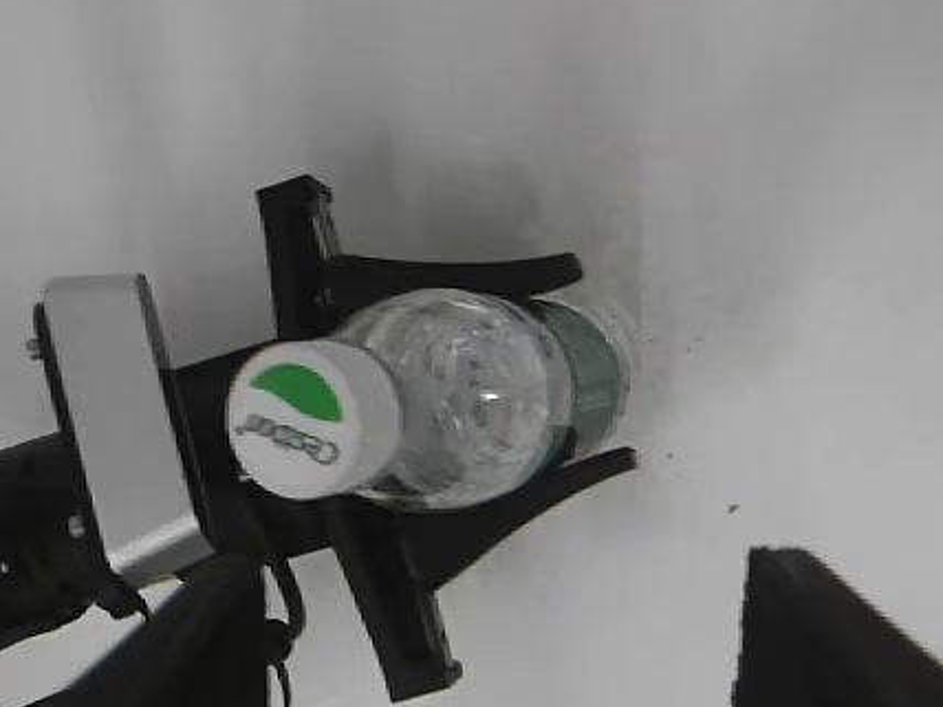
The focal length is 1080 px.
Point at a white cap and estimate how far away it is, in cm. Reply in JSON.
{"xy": [313, 404], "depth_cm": 20.8}
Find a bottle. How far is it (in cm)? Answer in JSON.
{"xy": [446, 393], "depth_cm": 25.5}
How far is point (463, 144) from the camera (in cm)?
38.2
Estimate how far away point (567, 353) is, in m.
0.310
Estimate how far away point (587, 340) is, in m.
0.333
